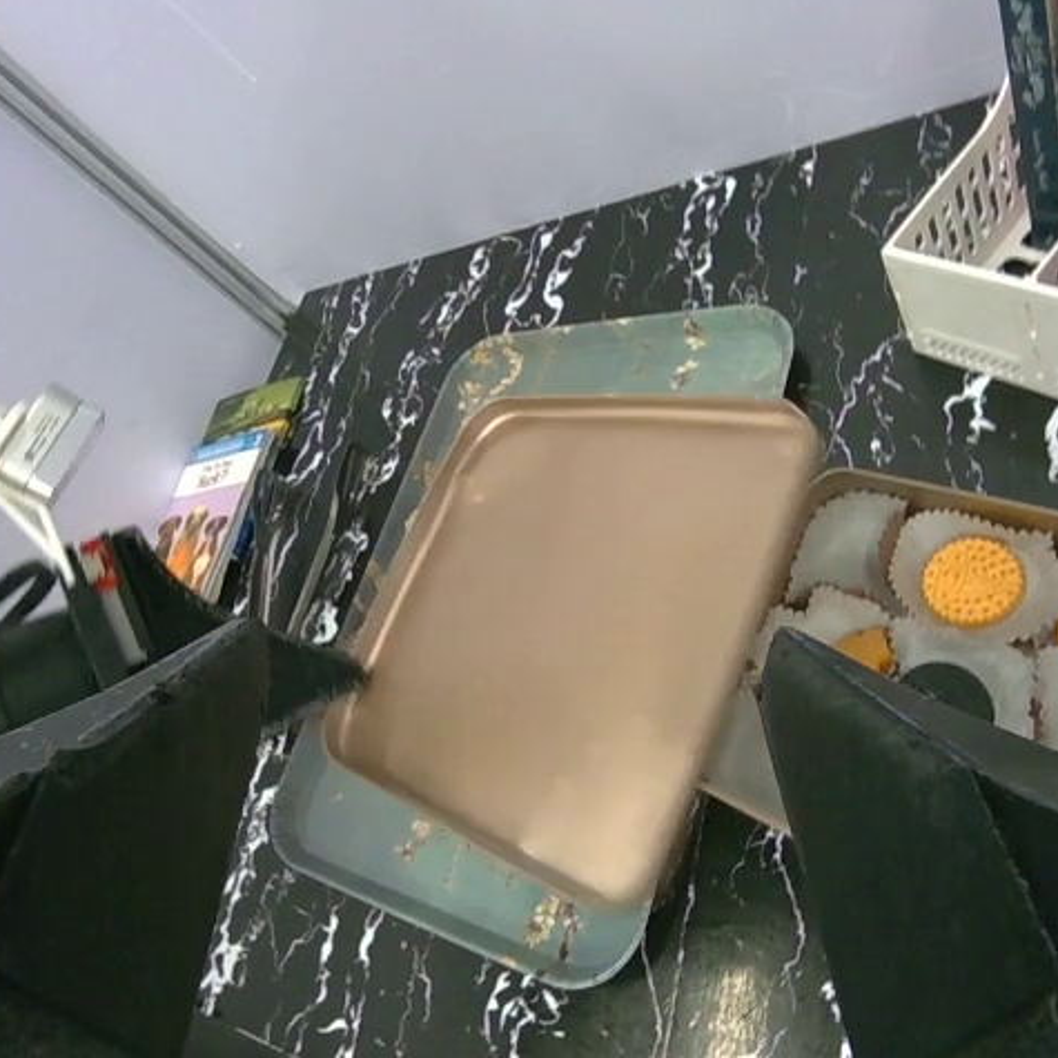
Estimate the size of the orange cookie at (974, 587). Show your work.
Real size ≈ 4.7 cm
Opposite edges: (974, 537), (974, 627)
Size in pixels = 627 − 537 = 90 px
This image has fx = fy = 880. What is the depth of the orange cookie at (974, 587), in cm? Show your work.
Depth = focal length × real size ÷ size in pixels = 880 × 4.7 ÷ 90 = 46.0 cm
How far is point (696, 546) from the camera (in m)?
0.323
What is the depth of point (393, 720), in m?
0.377
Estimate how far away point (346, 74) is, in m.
0.720
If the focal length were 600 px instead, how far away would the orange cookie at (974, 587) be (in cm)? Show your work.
Depth = focal length × real size ÷ size in pixels = 600 × 4.7 ÷ 90 = 31.3 cm
